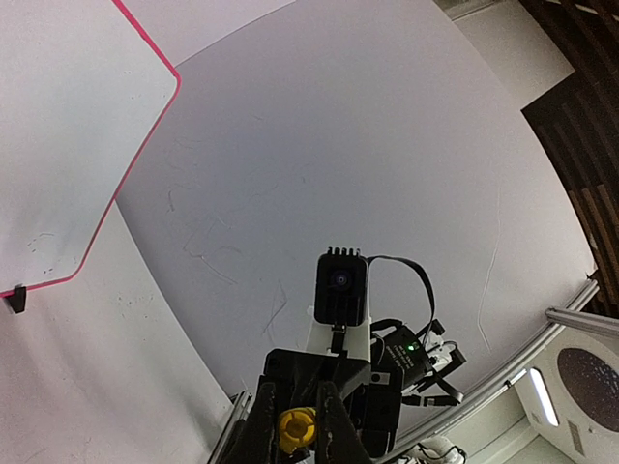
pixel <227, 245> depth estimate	69.0 cm
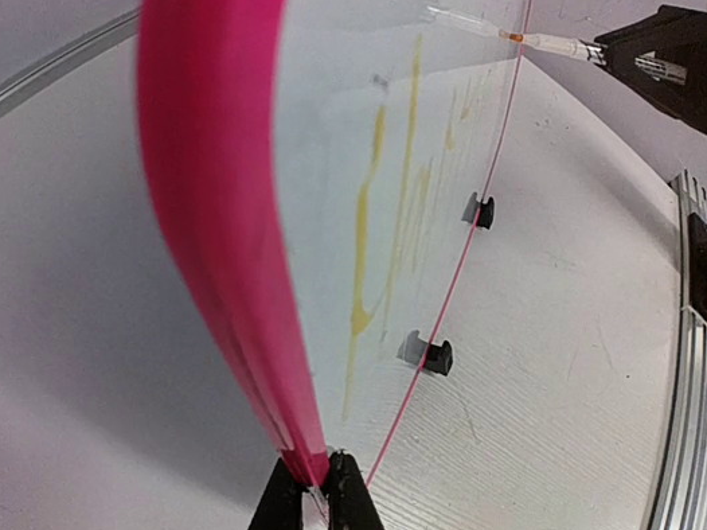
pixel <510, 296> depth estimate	39.7 cm
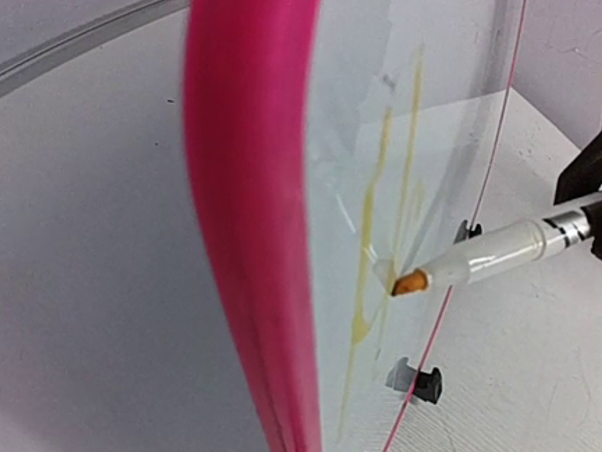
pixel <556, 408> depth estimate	36.6 cm
